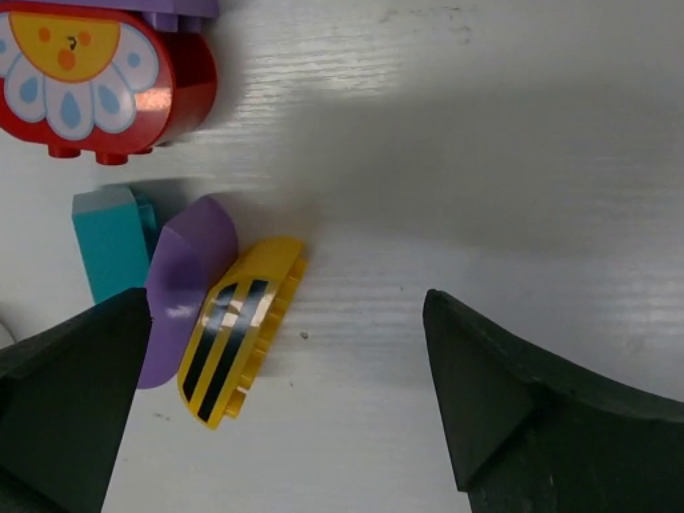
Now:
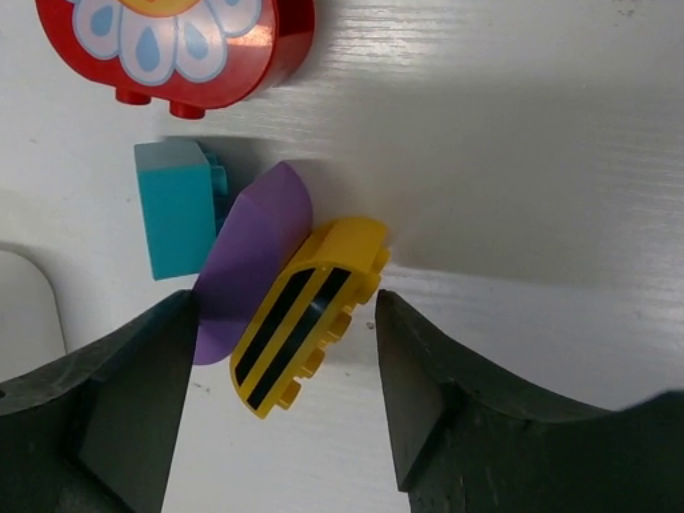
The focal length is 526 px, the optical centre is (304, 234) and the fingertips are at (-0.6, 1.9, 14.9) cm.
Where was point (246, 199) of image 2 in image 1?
[170, 229]
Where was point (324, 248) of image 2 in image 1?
[246, 265]
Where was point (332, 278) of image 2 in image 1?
[253, 290]
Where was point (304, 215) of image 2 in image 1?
[229, 240]
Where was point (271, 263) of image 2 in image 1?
[200, 284]
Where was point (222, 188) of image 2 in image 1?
[150, 224]
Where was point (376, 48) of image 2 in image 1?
[270, 90]
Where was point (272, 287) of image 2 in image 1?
[204, 305]
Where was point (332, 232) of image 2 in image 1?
[254, 251]
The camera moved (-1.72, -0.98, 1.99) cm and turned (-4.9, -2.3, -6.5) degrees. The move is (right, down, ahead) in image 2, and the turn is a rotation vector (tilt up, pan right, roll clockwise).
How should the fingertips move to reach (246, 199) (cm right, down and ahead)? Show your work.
Same point in image 1: (170, 229)
Lens distortion: small
With the camera's turn undone = (170, 229) rotated by (4.9, 2.3, 6.5) degrees = (196, 170)
Disparity in x = 196 - 246 = -50 px
Pixels from centre = 196 - 304 = -108 px
Depth = (focal length * move right - pixels from centre * move ahead) / disparity = (526 * (-1.72) - (-108) * 1.99) / (-50) = (-904.72 - (-214.92)) / (-50) = -689.8 / (-50) = 13.8 cm
Right of the camera = (x - centre x) * depth / focal length = (246 - 304) * 13.8 / 526 = -1.5 cm
Down from the camera = (y - centre y) * depth / focal length = (199 - 234) * 13.8 / 526 = -0.9 cm
From the fingertips = (right, down, depth) - fingertips = (-1.5, -0.9, 13.8) - (-0.6, 1.9, 14.9) = (-0.9, -2.8, -1.1) cm
Is that point where the fingertips would close? no
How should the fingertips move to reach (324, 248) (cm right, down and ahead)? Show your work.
Same point in image 1: (246, 265)
Lens distortion: small
With the camera's turn undone = (246, 265) rotated by (4.9, 2.3, 6.5) degrees = (267, 214)
Disparity in x = 267 - 324 = -57 px
Pixels from centre = 267 - 304 = -37 px
Depth = (focal length * move right - pixels from centre * move ahead) / disparity = (526 * (-1.72) - (-37) * 1.99) / (-57) = (-904.72 - (-73.63)) / (-57) = -831.09 / (-57) = 14.6 cm
Right of the camera = (x - centre x) * depth / focal length = (324 - 304) * 14.6 / 526 = 0.6 cm
Down from the camera = (y - centre y) * depth / focal length = (248 - 234) * 14.6 / 526 = 0.4 cm
From the fingertips = (right, down, depth) - fingertips = (0.6, 0.4, 14.6) - (-0.6, 1.9, 14.9) = (1.2, -1.5, -0.3) cm
Is that point where the fingertips would close? maybe
